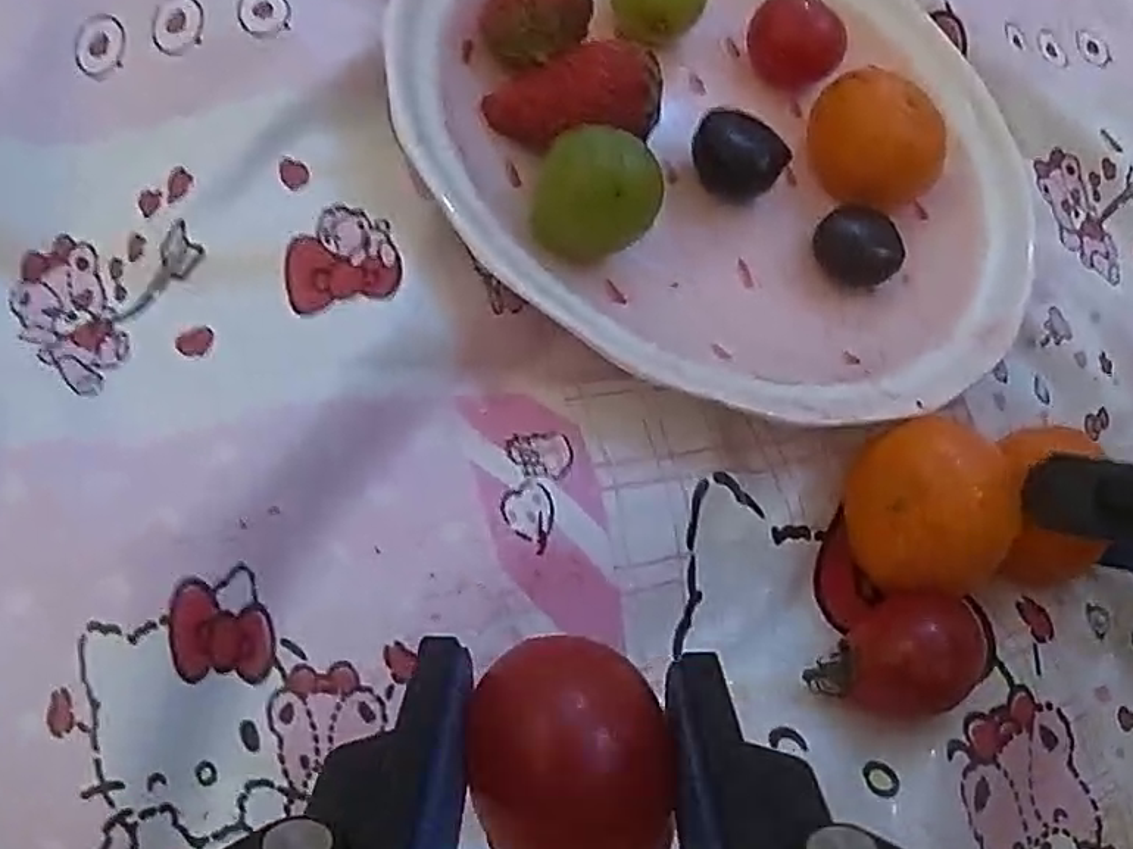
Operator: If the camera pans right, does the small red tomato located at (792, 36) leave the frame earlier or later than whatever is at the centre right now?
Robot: later
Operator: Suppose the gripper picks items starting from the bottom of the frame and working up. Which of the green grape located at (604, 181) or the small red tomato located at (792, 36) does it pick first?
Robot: the green grape
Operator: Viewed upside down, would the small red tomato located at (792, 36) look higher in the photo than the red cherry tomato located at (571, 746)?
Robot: no
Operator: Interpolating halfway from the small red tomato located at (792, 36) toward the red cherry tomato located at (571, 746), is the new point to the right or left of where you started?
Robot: left
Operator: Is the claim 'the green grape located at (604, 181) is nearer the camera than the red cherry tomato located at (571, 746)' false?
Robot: yes
